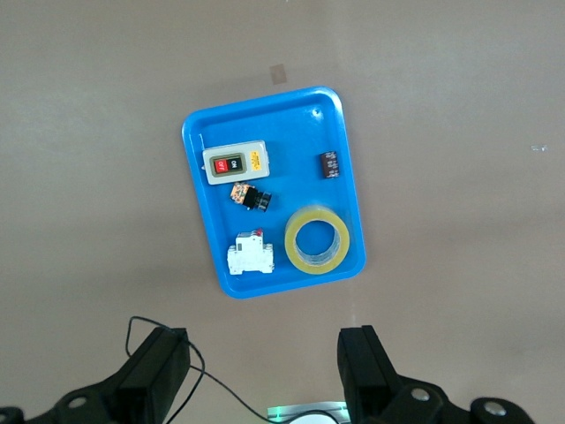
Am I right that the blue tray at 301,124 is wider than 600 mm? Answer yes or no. No
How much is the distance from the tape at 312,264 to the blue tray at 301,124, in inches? 9.5
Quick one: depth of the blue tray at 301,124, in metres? 0.580
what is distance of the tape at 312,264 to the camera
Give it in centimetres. 59.2
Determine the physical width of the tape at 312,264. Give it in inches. 4.3
